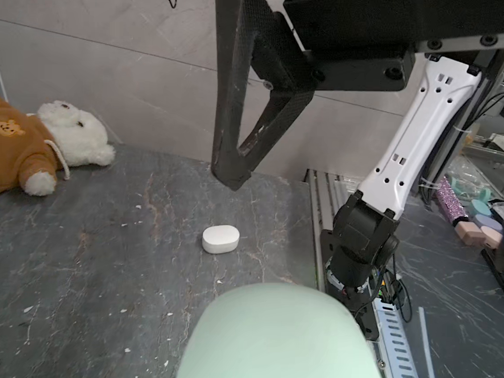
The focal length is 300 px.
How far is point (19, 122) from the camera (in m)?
0.492
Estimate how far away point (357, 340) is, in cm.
7.0
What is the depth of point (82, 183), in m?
0.544
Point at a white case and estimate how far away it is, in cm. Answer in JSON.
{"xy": [221, 238], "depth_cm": 48.4}
